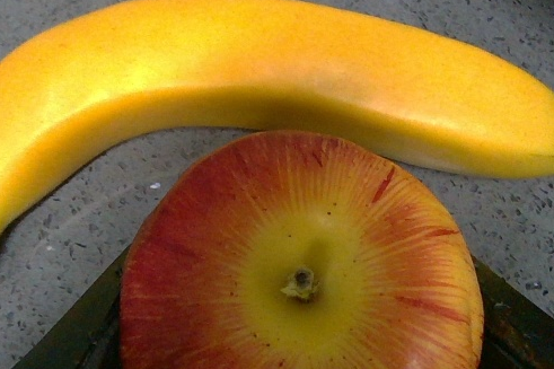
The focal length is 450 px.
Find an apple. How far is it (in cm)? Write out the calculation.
Location: (300, 281)
Edges: (123, 274), (474, 274)
Apparent size = 474 - 123 = 351 px
Actual size: about 5.4 cm
Depth = focal length * actual size / apparent size = 450 * 5.4 / 351 = 6.9 cm
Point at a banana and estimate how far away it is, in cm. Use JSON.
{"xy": [132, 68], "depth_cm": 12.8}
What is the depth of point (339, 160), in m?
0.075
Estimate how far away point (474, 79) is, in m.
0.120
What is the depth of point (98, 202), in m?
0.147
